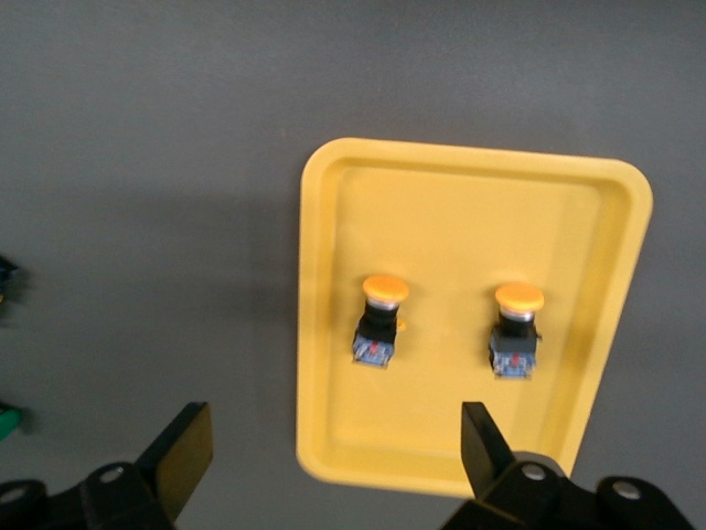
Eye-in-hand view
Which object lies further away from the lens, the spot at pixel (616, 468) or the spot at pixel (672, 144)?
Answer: the spot at pixel (616, 468)
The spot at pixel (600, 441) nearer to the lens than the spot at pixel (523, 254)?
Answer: no
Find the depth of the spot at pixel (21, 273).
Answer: 0.416 m
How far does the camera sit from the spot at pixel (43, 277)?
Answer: 0.416 m
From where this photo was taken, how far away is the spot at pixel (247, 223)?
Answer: 0.380 m
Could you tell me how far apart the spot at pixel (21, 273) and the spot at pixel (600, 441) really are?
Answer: 0.600 m
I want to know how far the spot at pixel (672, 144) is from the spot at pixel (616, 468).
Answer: 0.322 m
